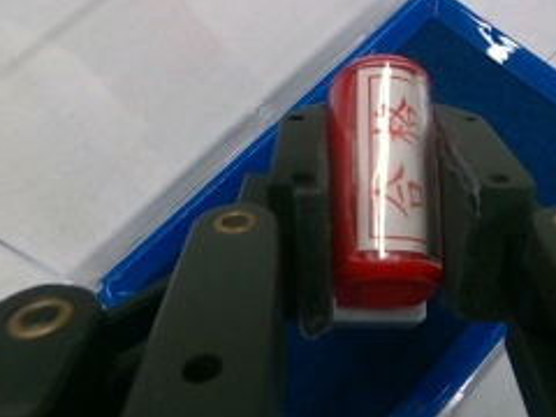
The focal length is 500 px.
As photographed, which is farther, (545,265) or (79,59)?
(79,59)

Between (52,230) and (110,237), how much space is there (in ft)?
0.062

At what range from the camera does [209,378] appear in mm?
58

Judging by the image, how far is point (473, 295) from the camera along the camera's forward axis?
8.6 centimetres

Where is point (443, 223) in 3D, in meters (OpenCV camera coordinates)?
(0.033, 0.003, 0.096)

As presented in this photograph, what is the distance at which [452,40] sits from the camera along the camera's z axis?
14.3 centimetres

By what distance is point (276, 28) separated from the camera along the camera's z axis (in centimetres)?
17.3

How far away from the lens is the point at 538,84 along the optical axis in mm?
133

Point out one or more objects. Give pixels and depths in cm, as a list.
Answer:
- red cylindrical stamp [383, 181]: 9.5 cm
- blue ink pad case [547, 137]: 12.8 cm

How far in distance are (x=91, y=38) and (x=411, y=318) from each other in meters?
0.146

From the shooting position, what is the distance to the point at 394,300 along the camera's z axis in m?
0.099

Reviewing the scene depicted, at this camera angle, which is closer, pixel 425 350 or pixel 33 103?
pixel 425 350

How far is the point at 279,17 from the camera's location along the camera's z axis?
0.174 m

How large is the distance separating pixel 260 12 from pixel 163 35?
0.035 m

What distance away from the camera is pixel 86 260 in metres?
0.157

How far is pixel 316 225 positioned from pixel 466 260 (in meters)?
0.027

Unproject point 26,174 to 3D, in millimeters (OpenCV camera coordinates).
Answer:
(-79, -11, 170)

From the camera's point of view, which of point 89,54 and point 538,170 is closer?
point 538,170
